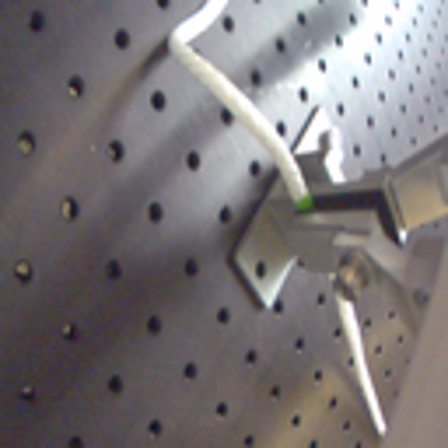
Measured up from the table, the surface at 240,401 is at 0mm.
